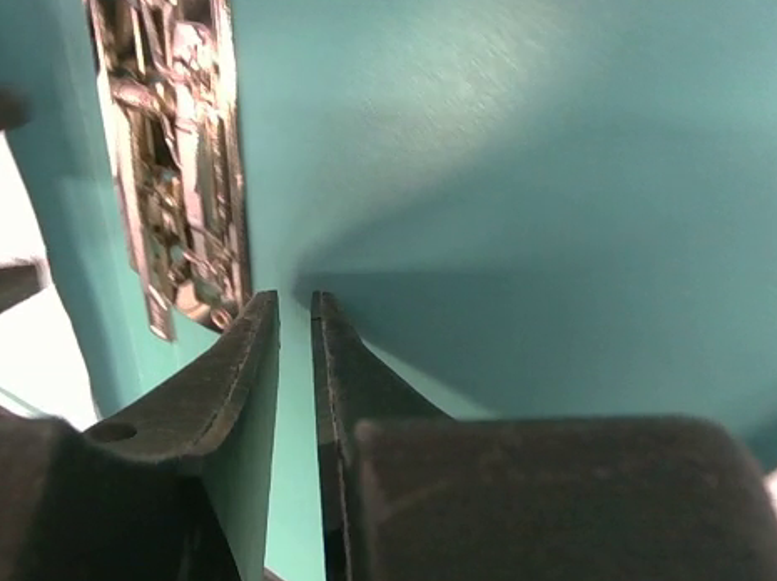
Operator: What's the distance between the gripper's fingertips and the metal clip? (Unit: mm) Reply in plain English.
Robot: Around 49 millimetres, I'd say.
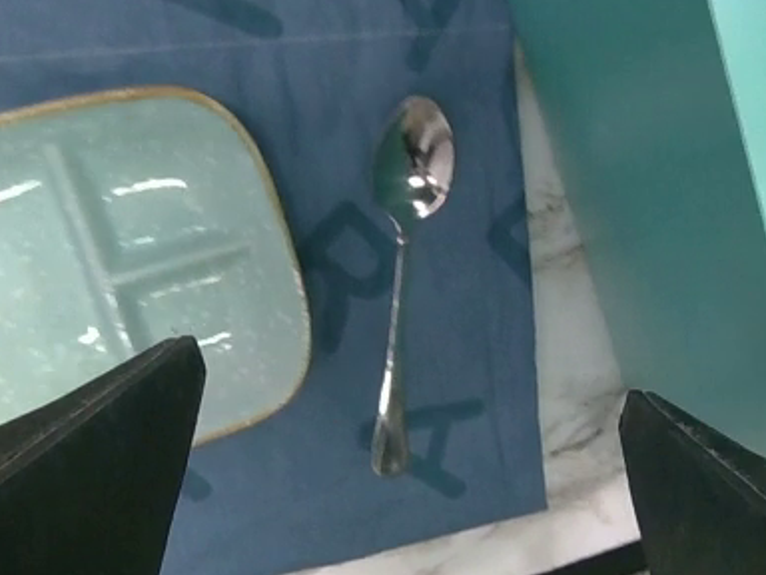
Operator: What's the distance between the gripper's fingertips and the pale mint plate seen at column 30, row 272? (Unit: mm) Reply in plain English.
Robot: Around 206 millimetres, I'd say.
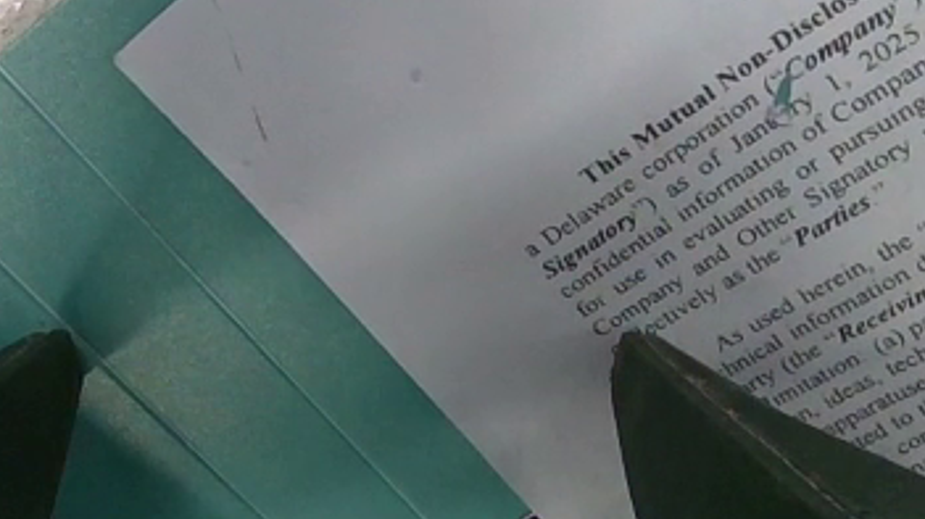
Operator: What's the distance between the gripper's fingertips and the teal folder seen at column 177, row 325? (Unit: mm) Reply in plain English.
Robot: Around 22 millimetres, I'd say.
